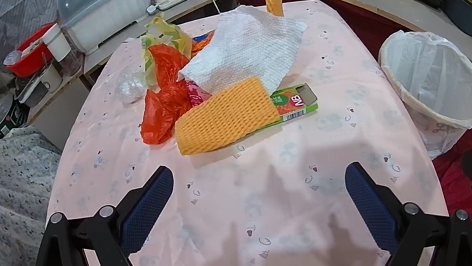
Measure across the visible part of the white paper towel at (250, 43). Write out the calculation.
Physical size ≈ 12.5 cm
Opposite edges: (223, 89), (269, 13)
Size in the image = √((269 − 223)² + (89 − 13)²) = 89 px
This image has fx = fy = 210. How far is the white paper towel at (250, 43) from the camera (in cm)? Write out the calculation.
Distance from the camera = focal length × physical size / size in the image = 210 × 12.5 / 89 = 29.5 cm
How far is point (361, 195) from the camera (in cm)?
8.7
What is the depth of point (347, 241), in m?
0.173
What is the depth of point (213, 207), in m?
0.224
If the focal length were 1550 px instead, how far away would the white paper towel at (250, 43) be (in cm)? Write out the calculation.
Distance from the camera = focal length × physical size / size in the image = 1550 × 12.5 / 89 = 217.7 cm
